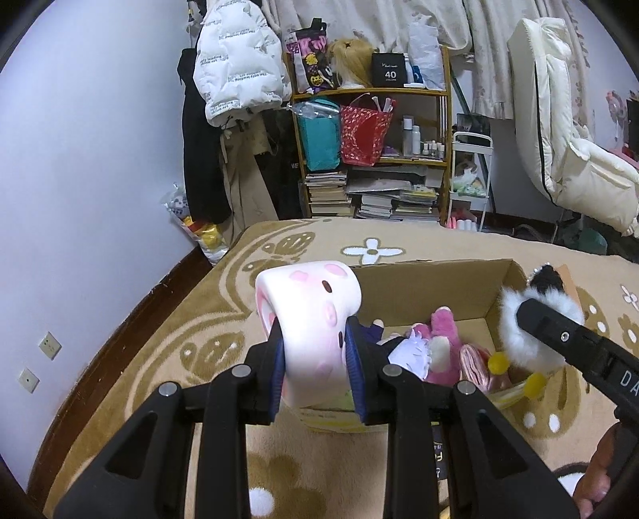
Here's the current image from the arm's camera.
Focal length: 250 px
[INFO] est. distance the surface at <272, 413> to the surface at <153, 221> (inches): 46.9
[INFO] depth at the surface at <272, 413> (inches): 2.6
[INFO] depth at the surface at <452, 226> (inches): 43.0
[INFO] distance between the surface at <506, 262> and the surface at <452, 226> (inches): 39.4
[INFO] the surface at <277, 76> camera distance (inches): 27.4
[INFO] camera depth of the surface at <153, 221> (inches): 38.0
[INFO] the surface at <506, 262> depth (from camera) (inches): 8.7
